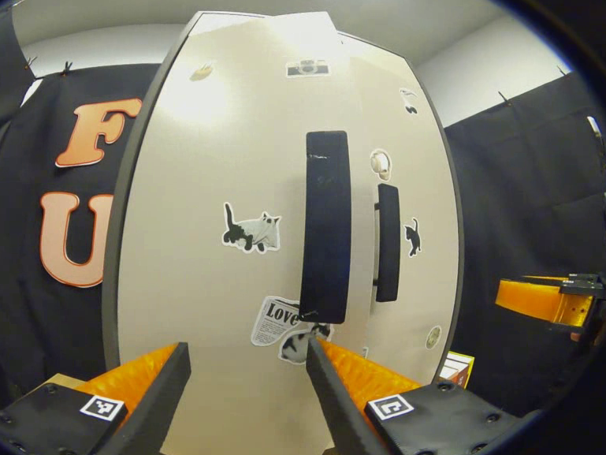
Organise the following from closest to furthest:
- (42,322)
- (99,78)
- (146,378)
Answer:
(146,378), (42,322), (99,78)

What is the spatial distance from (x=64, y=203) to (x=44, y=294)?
0.343 meters

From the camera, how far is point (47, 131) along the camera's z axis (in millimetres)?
479

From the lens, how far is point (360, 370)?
11.0cm

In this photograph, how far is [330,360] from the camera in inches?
4.84

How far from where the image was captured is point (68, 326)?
0.462 meters

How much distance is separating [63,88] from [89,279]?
90.4 centimetres

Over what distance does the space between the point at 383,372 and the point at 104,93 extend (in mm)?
1140

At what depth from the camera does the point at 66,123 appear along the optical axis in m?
0.522

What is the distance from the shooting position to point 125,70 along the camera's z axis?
657 mm

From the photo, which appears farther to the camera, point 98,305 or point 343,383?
point 98,305

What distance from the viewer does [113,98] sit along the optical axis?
624mm

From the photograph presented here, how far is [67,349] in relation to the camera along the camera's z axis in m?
0.444

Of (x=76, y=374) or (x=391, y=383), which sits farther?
(x=76, y=374)

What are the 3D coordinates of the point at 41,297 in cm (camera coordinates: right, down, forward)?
(-78.4, 25.6, 42.8)

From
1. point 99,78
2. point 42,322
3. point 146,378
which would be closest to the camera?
point 146,378

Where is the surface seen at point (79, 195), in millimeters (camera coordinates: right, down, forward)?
(-666, -119, 539)

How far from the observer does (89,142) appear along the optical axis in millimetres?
569

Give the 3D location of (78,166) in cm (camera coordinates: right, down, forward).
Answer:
(-69.6, -23.2, 54.3)

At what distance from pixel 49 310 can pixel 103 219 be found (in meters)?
0.401

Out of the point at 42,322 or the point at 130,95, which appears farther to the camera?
the point at 130,95

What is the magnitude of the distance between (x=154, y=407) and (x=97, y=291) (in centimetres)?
71.0

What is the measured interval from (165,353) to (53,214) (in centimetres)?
77.8
